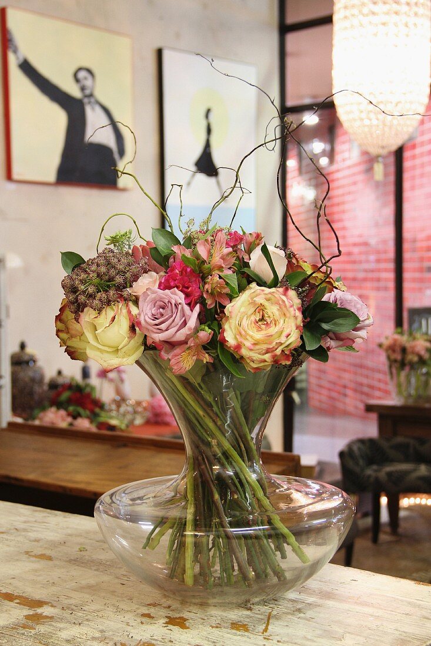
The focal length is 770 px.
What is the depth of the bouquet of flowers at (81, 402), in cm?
324.4
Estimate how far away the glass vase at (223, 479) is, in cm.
88.9
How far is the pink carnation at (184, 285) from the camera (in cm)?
85.2
